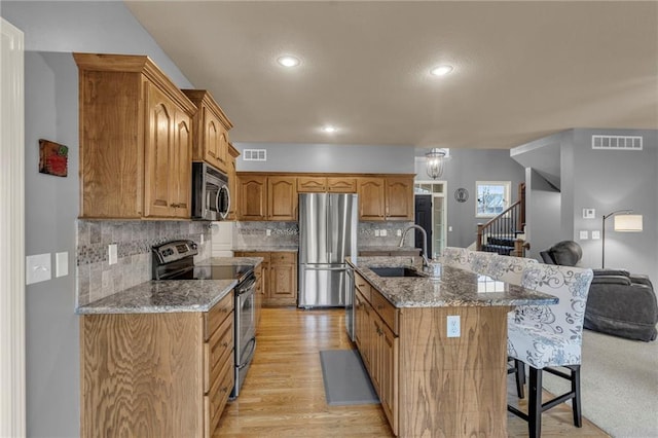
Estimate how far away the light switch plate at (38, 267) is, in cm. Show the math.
Edge pixels: (39, 254), (38, 282)
True span ≈ 12.5 cm
Apparent span = √((39 − 38)² + (282 − 254)²) = 28 px
Focal length ≈ 320 px
Distance from the camera = focal length × true span / apparent span = 320 × 12.5 / 28 = 142.9 cm
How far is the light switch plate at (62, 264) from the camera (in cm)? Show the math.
Edge pixels: (61, 252), (61, 276)
True span ≈ 11.9 cm
Apparent span = 276 − 252 = 24 px
Distance from the camera = focal length × true span / apparent span = 320 × 11.9 / 24 = 158.7 cm
